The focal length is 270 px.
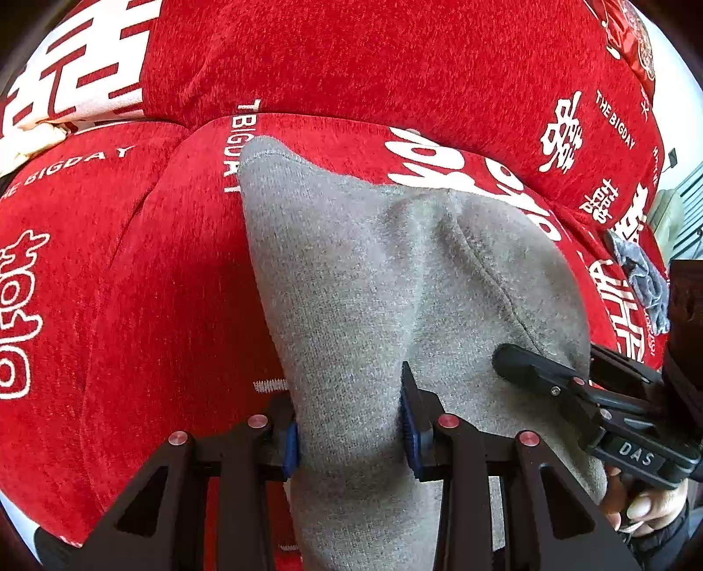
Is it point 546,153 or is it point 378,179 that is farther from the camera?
point 546,153

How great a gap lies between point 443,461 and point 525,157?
0.559m

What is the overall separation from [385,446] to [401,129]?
43.1 centimetres

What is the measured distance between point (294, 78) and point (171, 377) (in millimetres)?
358

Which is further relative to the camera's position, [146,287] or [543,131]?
[543,131]

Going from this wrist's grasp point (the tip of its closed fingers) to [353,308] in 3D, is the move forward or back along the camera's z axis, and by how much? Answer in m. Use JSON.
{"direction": "back", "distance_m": 0.024}

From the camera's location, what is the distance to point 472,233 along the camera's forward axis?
0.530ft

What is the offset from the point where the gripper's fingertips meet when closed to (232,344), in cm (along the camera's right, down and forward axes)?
(-7.3, -0.7, 2.0)

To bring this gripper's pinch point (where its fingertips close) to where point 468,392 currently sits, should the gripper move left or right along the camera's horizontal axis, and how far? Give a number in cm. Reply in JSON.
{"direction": "right", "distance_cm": 5.9}

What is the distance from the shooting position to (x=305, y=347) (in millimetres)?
96

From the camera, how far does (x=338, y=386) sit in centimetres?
8.9

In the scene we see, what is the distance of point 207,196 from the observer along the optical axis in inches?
8.04

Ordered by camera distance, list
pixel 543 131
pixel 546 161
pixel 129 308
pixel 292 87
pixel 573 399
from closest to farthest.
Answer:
pixel 573 399
pixel 129 308
pixel 292 87
pixel 543 131
pixel 546 161

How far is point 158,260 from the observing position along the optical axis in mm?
167

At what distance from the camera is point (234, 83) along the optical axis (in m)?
0.249

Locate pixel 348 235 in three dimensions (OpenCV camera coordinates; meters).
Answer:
(-0.002, -0.031, 0.131)

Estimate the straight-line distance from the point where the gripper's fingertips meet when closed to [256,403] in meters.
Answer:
0.061

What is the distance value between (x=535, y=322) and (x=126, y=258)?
30.8cm

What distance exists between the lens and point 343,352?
96 millimetres

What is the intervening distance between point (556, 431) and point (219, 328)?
22.0 centimetres

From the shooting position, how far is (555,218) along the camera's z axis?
47.4cm

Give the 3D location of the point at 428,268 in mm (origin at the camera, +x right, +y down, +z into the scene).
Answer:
(42, -17, 149)

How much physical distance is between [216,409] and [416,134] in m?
0.451

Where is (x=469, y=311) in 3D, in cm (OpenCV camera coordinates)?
(6.5, 0.7, 14.3)

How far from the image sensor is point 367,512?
3.05 inches

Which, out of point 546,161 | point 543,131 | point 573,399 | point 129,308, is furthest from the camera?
point 546,161

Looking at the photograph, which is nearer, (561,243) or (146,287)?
(146,287)
